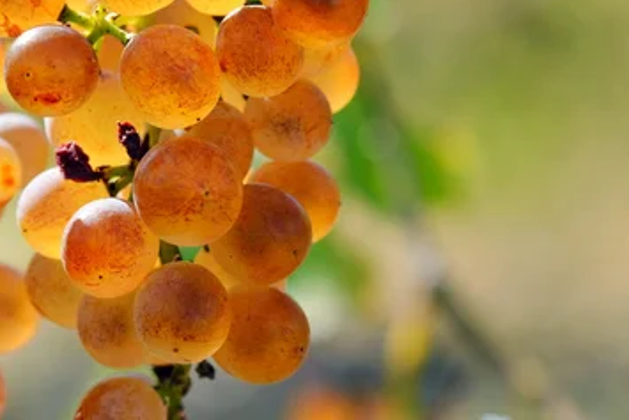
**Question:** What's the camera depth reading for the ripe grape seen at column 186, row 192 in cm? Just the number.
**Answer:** 24.8

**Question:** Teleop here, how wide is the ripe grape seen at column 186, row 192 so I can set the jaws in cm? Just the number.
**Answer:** 1.4

